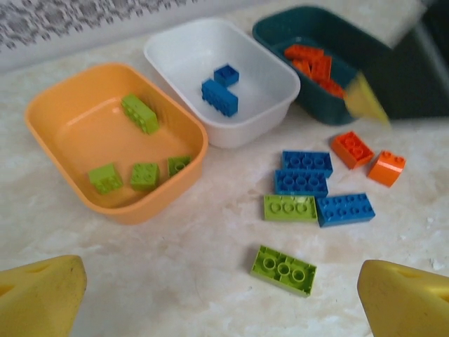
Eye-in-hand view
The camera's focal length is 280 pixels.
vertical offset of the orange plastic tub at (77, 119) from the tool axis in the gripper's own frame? down 0.044 meters
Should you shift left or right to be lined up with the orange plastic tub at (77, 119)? left
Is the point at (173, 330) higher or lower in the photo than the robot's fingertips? lower
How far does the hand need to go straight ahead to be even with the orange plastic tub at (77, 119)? around 0.348 meters
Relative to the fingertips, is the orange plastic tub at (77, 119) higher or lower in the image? higher
